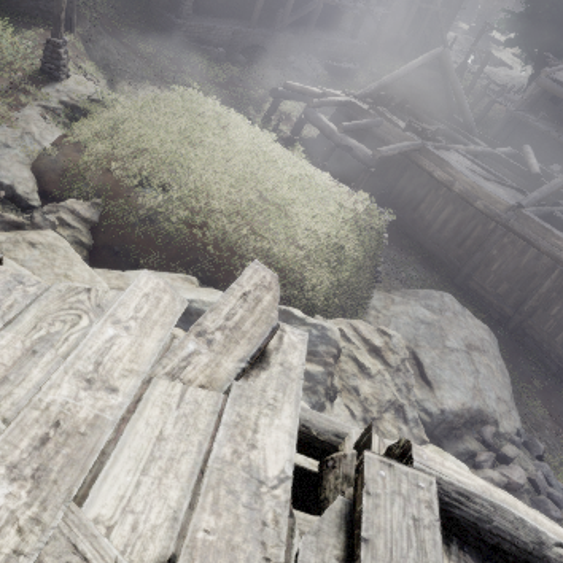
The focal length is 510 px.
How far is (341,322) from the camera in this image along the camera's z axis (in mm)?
13006

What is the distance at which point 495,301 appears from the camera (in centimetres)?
2059

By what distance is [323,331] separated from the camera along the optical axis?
11.5 metres

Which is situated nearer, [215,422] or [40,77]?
[215,422]

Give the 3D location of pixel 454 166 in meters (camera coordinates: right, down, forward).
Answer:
(6.66, -4.68, 21.30)

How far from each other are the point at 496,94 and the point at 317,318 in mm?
32150

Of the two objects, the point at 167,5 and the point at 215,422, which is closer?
the point at 215,422

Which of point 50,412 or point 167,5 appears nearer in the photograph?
point 50,412

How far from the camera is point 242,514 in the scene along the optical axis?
8.69 ft

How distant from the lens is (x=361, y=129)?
22.9 meters

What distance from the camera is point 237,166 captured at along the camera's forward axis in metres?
13.9

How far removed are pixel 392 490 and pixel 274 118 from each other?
2594cm

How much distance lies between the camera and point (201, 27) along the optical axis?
1084 inches

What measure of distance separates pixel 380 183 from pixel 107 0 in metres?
17.4

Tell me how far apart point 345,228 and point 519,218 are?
28.0 ft

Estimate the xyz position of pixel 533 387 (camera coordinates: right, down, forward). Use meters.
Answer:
(7.93, 3.31, 18.32)

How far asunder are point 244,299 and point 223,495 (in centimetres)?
153

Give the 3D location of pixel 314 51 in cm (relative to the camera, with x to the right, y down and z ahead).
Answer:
(202, -1553, 3389)

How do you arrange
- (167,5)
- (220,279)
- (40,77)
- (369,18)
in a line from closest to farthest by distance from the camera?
(220,279)
(40,77)
(167,5)
(369,18)

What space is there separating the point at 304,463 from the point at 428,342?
31.0 ft

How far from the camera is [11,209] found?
11190 millimetres

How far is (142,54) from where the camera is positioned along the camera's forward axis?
24.5 m

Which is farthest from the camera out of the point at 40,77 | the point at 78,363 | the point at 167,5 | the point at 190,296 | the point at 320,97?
the point at 167,5
